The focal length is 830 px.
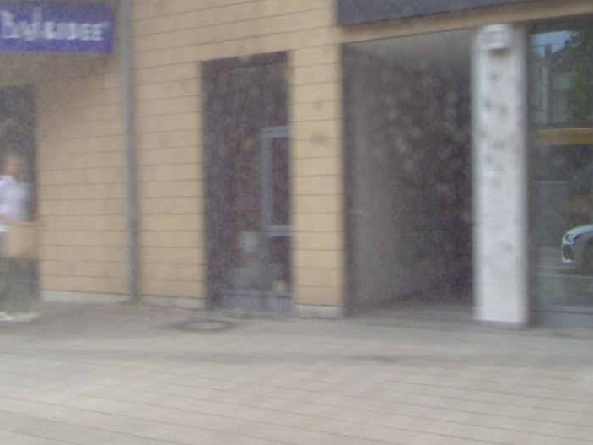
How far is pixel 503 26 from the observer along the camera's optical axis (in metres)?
8.34

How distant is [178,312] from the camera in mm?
10182

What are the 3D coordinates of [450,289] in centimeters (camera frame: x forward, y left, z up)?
(1238, -226, -94)

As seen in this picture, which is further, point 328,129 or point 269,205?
point 269,205

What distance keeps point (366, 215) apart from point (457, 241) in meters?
4.04

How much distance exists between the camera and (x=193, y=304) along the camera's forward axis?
10.3m

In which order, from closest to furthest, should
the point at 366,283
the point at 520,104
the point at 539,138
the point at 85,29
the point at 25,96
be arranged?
the point at 520,104 < the point at 539,138 < the point at 366,283 < the point at 85,29 < the point at 25,96

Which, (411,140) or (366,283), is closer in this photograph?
(366,283)

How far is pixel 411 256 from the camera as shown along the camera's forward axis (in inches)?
437

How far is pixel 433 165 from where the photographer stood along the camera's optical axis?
11916 mm

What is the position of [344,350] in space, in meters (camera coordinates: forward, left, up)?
(7.61, -0.43, -1.13)

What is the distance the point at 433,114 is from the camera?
11920mm

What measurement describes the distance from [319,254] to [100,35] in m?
4.01

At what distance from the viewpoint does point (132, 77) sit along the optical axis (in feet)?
34.7

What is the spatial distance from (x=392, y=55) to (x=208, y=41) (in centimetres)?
223

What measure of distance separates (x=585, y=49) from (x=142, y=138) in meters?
6.27

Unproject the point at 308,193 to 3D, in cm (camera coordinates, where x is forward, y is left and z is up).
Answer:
(947, -13, 32)

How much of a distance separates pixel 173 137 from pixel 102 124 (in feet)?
3.97

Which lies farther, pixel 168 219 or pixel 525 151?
pixel 168 219

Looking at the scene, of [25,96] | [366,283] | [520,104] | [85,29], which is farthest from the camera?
[25,96]

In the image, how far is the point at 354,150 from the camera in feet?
31.3

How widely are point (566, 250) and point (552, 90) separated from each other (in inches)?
76.3

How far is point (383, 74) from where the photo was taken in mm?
10302
